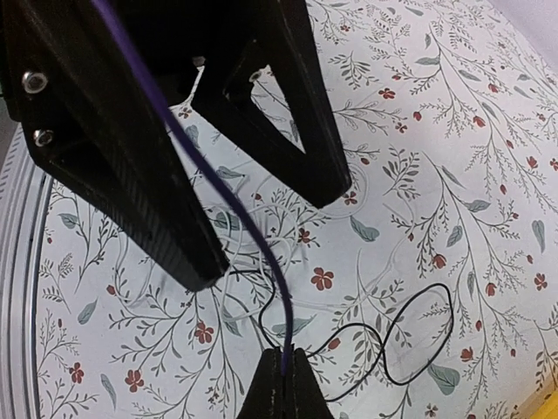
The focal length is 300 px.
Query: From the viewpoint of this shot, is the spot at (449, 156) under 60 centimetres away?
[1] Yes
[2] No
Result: 1
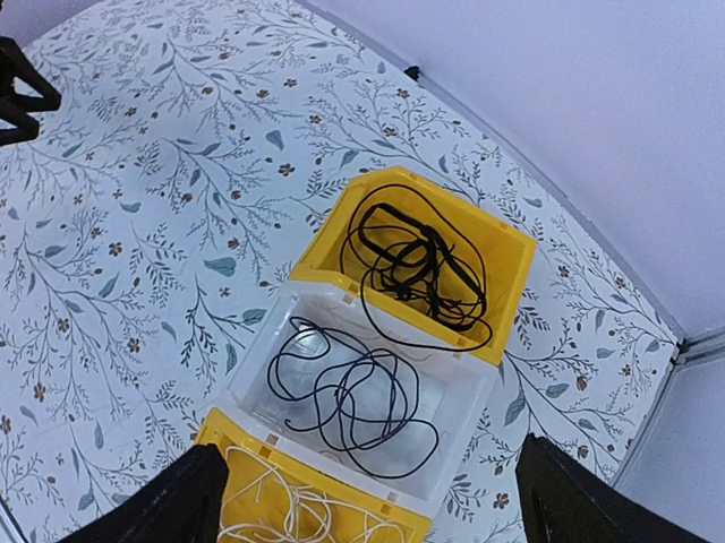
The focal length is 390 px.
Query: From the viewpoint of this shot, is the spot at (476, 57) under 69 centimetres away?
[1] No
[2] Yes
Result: 2
